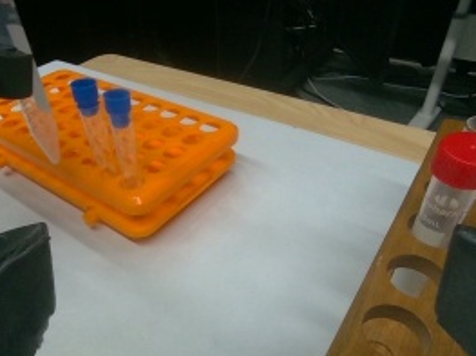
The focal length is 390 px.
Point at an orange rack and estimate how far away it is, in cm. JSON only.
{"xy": [183, 138], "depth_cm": 31.5}
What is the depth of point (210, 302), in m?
0.253
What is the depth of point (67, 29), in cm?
132.3
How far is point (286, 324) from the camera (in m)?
0.238
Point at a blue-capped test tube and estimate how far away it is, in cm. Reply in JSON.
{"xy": [118, 94], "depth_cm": 23.1}
